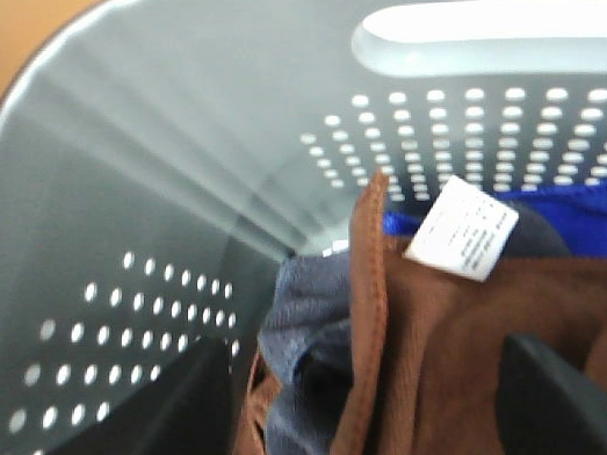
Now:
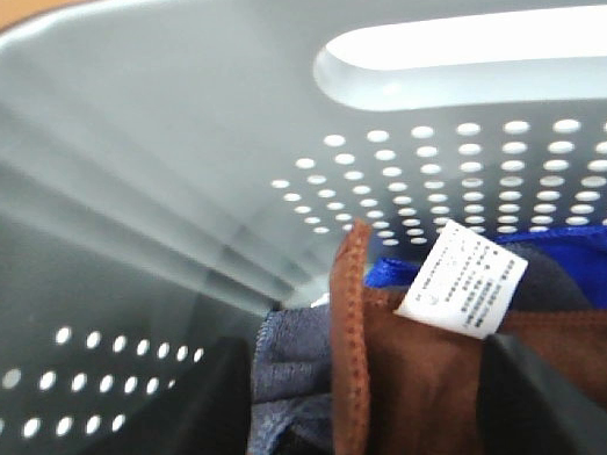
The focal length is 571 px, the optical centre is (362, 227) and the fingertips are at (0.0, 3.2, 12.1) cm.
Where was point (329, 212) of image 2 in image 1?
[346, 167]
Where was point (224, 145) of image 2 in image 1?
[266, 102]
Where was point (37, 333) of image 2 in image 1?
[109, 257]
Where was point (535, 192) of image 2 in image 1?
[528, 153]
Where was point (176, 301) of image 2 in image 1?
[212, 240]
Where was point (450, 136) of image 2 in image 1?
[459, 100]
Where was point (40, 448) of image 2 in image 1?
[108, 354]
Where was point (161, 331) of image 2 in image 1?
[200, 265]
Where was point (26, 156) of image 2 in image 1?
[109, 104]
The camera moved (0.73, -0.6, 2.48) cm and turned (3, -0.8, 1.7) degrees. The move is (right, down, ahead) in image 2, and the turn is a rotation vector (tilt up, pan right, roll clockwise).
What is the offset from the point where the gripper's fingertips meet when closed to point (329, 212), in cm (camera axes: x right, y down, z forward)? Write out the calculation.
Same point in image 1: (346, 167)
Lens distortion: small
Corrected for the turn = (346, 167) rotated by (-3, 0.8, -1.7) degrees = (353, 197)
Shift in x = 353 − 329 = 24 px
Pixels from centre = 353 − 362 = -9 px
Depth = (focal length × move right − pixels from centre × move ahead) / shift = (571 × 0.73 − (-9) × 2.48) / 24 = (416.83 − (-22.32)) / 24 = 439.15 / 24 = 18.3 cm
Right of the camera = (x − centre x) × depth / focal length = (329 − 362) × 18.3 / 571 = -1.1 cm
Down from the camera = (y − centre y) × depth / focal length = (212 − 227) × 18.3 / 571 = -0.5 cm
Offset = (right, down, depth) − fingertips = (-1.1, -0.5, 18.3) − (0.0, 3.2, 12.1) = (-1.1, -3.7, 6.2) cm
Between the fingers? no
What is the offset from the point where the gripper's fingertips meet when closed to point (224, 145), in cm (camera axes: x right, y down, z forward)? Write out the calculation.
Same point in image 1: (266, 102)
Lens distortion: small
Corrected for the turn = (266, 102) rotated by (-3, 0.8, -1.7) degrees = (272, 136)
Shift in x = 272 − 224 = 48 px
Pixels from centre = 272 − 362 = -90 px
Depth = (focal length × move right − pixels from centre × move ahead) / shift = (571 × 0.73 − (-90) × 2.48) / 48 = (416.83 − (-223.2)) / 48 = 640.03 / 48 = 13.3 cm
Right of the camera = (x − centre x) × depth / focal length = (224 − 362) × 13.3 / 571 = -3.2 cm
Down from the camera = (y − centre y) × depth / focal length = (145 − 227) × 13.3 / 571 = -1.9 cm
Offset = (right, down, depth) − fingertips = (-3.2, -1.9, 13.3) − (0.0, 3.2, 12.1) = (-3.2, -5.1, 1.2) cm
Between the fingers? no
